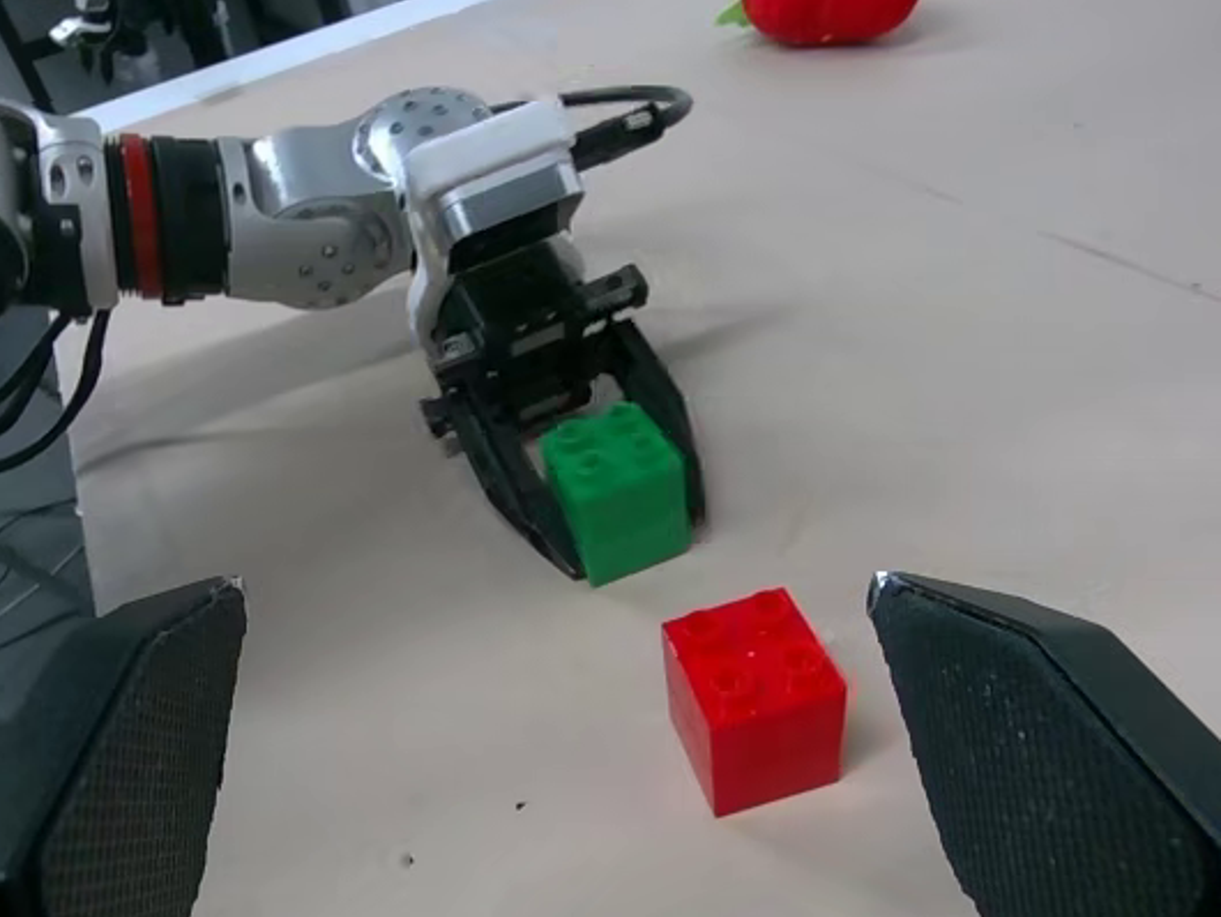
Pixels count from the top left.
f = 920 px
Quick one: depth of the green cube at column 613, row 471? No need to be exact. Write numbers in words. Twenty-five centimetres.
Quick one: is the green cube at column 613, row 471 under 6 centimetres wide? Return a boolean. True
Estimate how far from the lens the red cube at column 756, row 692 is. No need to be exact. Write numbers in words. Nineteen centimetres.
